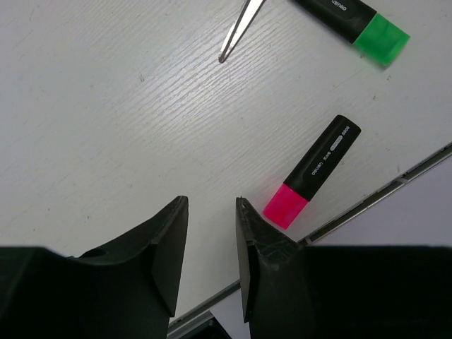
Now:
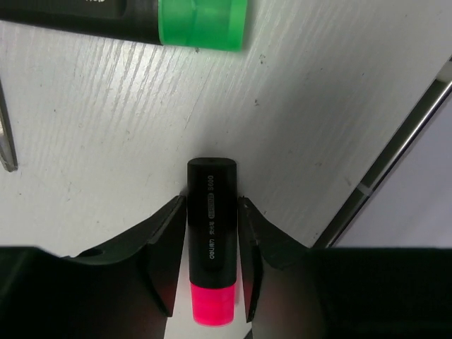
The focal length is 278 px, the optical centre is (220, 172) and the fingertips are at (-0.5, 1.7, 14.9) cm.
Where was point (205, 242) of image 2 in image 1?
[317, 162]
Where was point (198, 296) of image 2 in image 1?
[282, 194]
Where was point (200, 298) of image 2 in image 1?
[282, 196]
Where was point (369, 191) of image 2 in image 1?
[406, 181]
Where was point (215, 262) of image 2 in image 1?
[313, 178]
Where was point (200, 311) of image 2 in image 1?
[275, 206]
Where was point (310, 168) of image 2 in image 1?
[382, 149]
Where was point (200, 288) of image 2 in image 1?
[288, 188]
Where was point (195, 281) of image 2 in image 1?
[288, 183]
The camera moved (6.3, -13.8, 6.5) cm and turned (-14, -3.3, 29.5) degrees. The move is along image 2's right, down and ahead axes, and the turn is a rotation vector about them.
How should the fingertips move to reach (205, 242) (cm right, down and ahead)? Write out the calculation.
Match in image 1: (317, 162)
Lens distortion: small
With the camera's turn undone = (317, 162) rotated by (14, 3.3, -29.5) degrees = (304, 38)
Parallax in y = 38 - 242 = -204 px
Pixels from centre = 38 - 172 = -134 px
Depth = (focal length × move down - pixels from centre × move ahead) / parallax = (278 × (-13.8) - (-134) × 6.5) / (-204) = (-3836.4 - (-871)) / (-204) = -2965.4 / (-204) = 14.5 cm
Right of the camera = (x - centre x) × depth / focal length = (205 - 220) × 14.5 / 278 = -0.8 cm
Down from the camera = (y - centre y) × depth / focal length = (242 - 172) × 14.5 / 278 = 3.7 cm
From the fingertips = (right, down, depth) - fingertips = (-0.8, 3.7, 14.5) - (-0.5, 1.7, 14.9) = (-0.3, 2.0, -0.4) cm
Would closing now pinch that exact spot? maybe
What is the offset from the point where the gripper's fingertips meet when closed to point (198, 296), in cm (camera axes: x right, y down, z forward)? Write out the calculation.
Match in image 1: (282, 194)
Lens distortion: small
With the camera's turn undone = (282, 194) rotated by (14, 3.3, -29.5) degrees = (285, 89)
Parallax in y = 89 - 296 = -207 px
Pixels from centre = 89 - 172 = -83 px
Depth = (focal length × move down - pixels from centre × move ahead) / parallax = (278 × (-13.8) - (-83) × 6.5) / (-207) = (-3836.4 - (-539.5)) / (-207) = -3296.9 / (-207) = 15.9 cm
Right of the camera = (x - centre x) × depth / focal length = (198 - 220) × 15.9 / 278 = -1.3 cm
Down from the camera = (y - centre y) × depth / focal length = (296 - 172) × 15.9 / 278 = 7.1 cm
From the fingertips = (right, down, depth) - fingertips = (-1.3, 7.1, 15.9) - (-0.5, 1.7, 14.9) = (-0.8, 5.4, 1.0) cm
Would closing now pinch that exact spot? no
